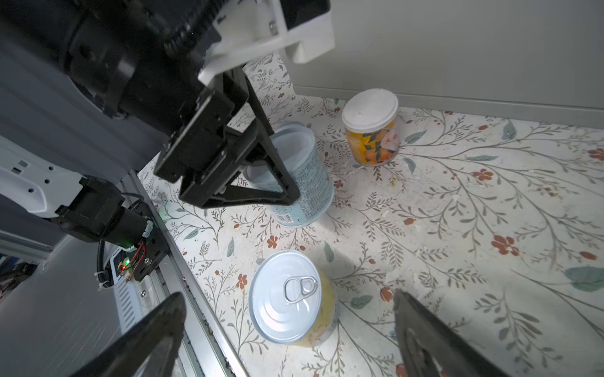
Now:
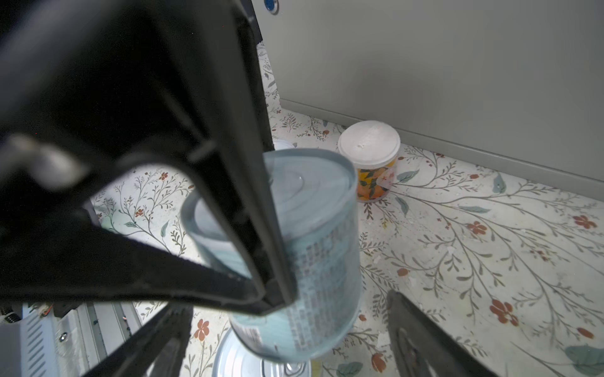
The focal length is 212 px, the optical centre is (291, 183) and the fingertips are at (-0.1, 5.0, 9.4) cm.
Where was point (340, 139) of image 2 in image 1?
[343, 111]
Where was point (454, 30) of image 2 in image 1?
out of view
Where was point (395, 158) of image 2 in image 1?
[394, 119]
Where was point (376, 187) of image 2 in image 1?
[381, 149]
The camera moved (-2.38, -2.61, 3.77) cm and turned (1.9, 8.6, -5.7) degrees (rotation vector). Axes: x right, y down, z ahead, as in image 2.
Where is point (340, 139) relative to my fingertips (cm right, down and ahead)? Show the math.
In image 1: (343, 111)
Lens distortion: small
Corrected for the turn = (343, 111) rotated by (-1.9, -8.6, 5.7) degrees = (316, 124)
Shift in x = 316 - 340 = -24 px
Pixels from centre = 316 - 291 = 25 px
Depth = (focal length * move right - pixels from centre * move ahead) / shift = (212 * (-2.38) - 25 * 3.77) / (-24) = (-504.56 - 94.25) / (-24) = -598.81 / (-24) = 25.0 cm
Right of the camera ≈ 5.8 cm
Down from the camera ≈ -4.9 cm
Offset = (right, down, depth) - fingertips = (5.8, -4.9, 25.0) - (-0.1, 5.0, 9.4) = (5.9, -9.9, 15.6) cm
Between the fingers? no
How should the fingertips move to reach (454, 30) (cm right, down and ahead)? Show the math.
In image 1: out of view, so can't triangulate
Depth ≈ 19.8 cm
Right of the camera ≈ 15.3 cm
Down from the camera ≈ -13.4 cm
Offset = (right, down, depth) - fingertips = (15.3, -13.4, 19.8) - (-0.1, 5.0, 9.4) = (15.4, -18.4, 10.4) cm
Between the fingers? no
